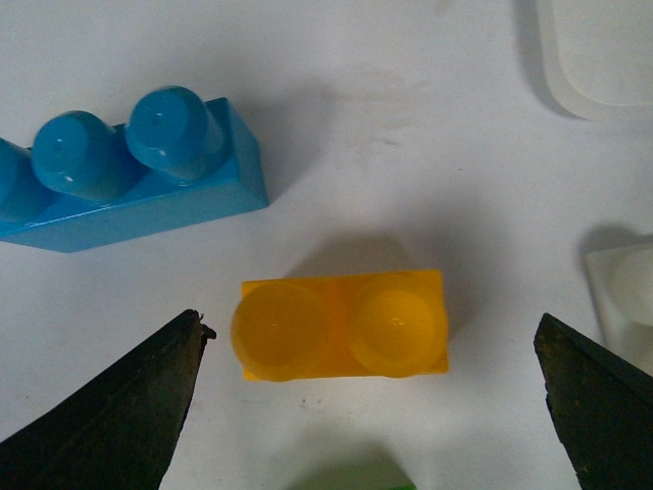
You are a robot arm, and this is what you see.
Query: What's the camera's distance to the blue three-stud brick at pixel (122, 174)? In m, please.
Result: 0.134 metres
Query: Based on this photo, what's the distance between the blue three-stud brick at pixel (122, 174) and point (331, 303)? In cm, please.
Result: 8.1 centimetres
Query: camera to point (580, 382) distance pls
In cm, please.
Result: 8.5 centimetres
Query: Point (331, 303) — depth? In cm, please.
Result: 12.5 centimetres
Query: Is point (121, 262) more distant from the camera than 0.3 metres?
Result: No
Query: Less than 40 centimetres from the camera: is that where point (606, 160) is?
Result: Yes
